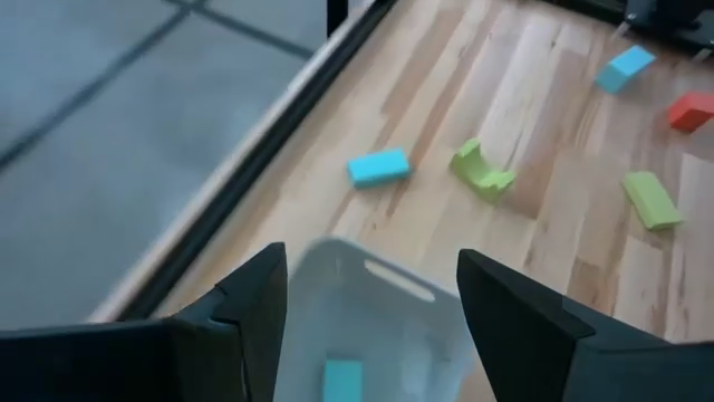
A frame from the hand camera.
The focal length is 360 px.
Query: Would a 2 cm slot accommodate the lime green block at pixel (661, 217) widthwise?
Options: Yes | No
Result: No
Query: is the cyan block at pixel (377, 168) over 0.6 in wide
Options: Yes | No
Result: Yes
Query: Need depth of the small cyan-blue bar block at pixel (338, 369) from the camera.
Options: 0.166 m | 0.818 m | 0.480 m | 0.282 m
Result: 0.282 m
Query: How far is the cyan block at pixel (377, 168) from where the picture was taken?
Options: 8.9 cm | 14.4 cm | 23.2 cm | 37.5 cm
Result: 37.5 cm
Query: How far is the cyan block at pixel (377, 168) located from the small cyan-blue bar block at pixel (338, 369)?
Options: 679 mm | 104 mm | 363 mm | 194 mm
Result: 194 mm
